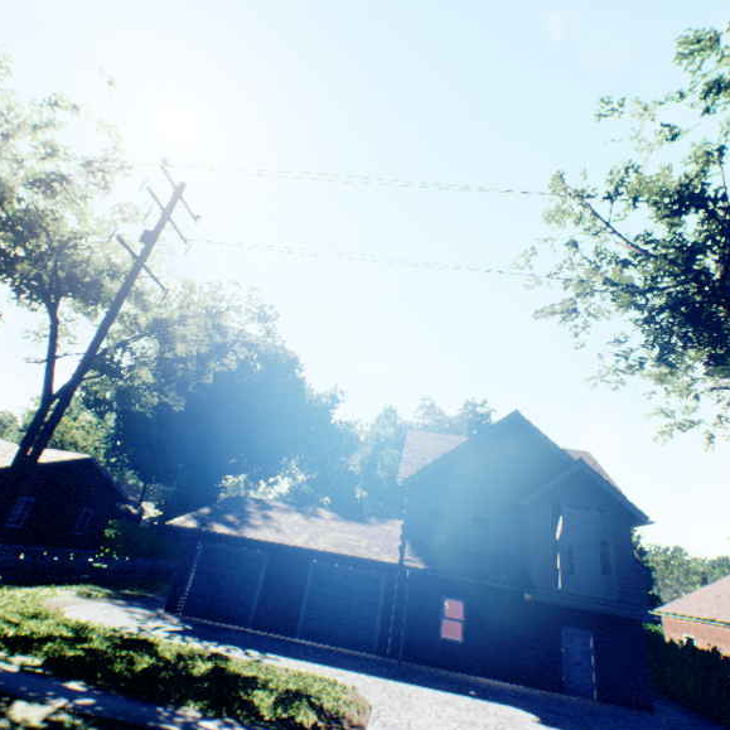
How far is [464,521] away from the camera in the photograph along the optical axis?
1890 cm

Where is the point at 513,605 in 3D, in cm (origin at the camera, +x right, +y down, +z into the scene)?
(636, 1023, 1722)

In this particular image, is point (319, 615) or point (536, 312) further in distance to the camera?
point (536, 312)

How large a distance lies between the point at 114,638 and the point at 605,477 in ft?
73.6

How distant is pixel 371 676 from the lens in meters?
13.7

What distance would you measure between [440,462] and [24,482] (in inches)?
622

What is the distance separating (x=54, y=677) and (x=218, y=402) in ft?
127

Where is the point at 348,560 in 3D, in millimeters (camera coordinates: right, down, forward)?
(-700, 8924, 18728)

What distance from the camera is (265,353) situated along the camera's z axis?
164 feet

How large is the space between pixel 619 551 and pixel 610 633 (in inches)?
127

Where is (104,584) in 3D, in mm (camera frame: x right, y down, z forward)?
(-14356, 12117, 23181)

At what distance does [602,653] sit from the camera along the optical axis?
16.2 m

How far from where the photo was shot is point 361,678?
43.3 ft

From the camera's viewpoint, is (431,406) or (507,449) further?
(431,406)

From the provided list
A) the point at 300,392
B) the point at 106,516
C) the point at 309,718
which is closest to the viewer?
the point at 309,718

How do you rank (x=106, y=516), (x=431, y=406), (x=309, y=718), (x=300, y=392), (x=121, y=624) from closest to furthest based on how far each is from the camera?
(x=309, y=718), (x=121, y=624), (x=106, y=516), (x=300, y=392), (x=431, y=406)

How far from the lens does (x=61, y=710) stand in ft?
25.1

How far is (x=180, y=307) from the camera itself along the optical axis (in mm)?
21490

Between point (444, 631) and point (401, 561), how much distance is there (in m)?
10.9

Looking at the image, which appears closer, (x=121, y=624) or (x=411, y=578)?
(x=121, y=624)

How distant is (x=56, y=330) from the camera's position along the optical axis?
19.2 metres

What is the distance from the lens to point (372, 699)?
1144 centimetres

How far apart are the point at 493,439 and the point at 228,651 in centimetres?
1409
